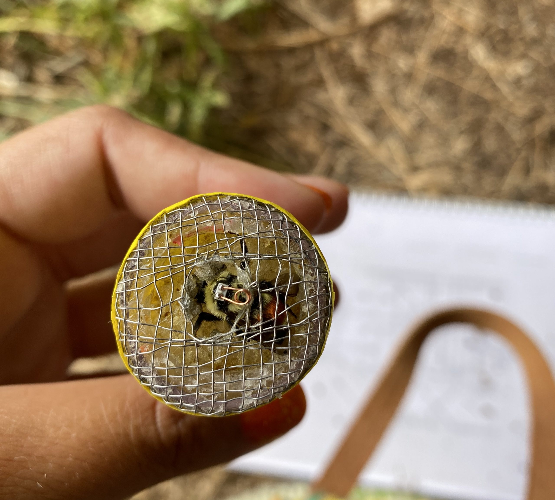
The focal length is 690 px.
Query: The bumble bee, length end to end?
Result: 1.8 cm
Query: How broad is the yellow rim of tube?
Result: 3.8 cm
Query: Between the bumble bee at (245, 303) and the yellow rim of tube at (134, 246), what's the distance?
Result: 2.2 cm
